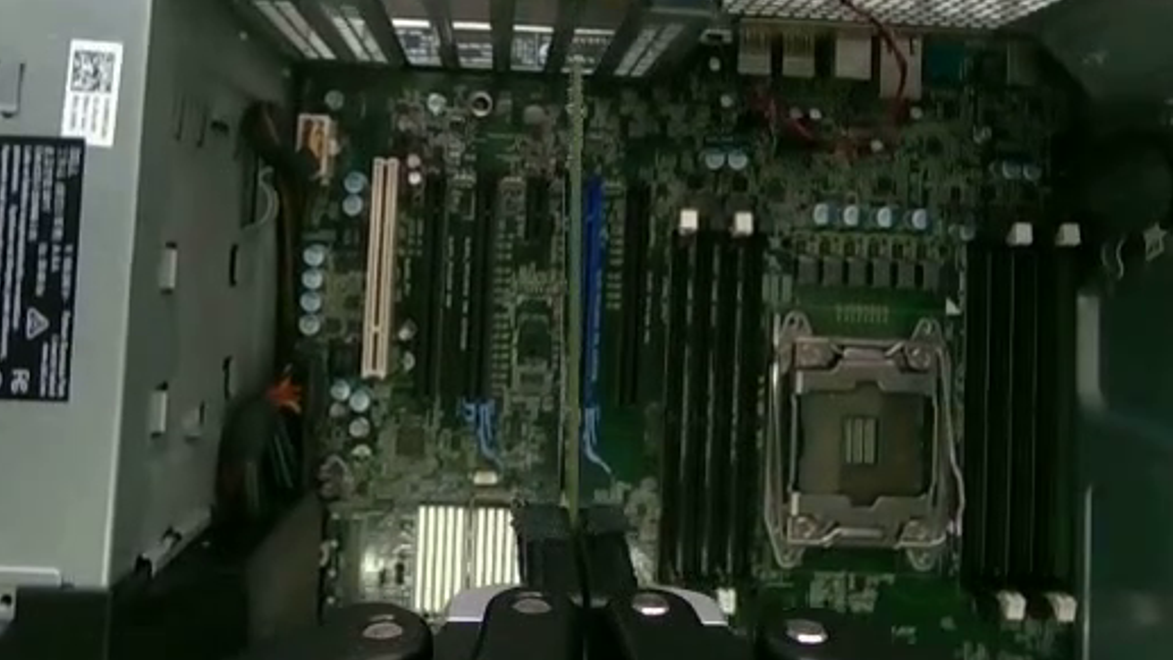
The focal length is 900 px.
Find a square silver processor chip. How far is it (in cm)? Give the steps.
Pixel: (858, 452)
Endpoints: (863, 339), (863, 547)
Size in pixels = 547 - 339 = 208 px
True size ≈ 8.4 cm
Distance = focal length * true size / size in pixels = 900 * 8.4 / 208 = 36.3 cm
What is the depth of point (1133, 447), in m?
0.336
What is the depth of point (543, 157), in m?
0.367
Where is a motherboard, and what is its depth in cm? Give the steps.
Pixel: (768, 275)
Endpoints: (298, 340), (1062, 366)
Size in pixels = sqrt((1062 - 298)^2 + (366 - 340)^2) = 764 px
True size ≈ 31.4 cm
Distance = focal length * true size / size in pixels = 900 * 31.4 / 764 = 37.0 cm
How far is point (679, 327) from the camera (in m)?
0.363
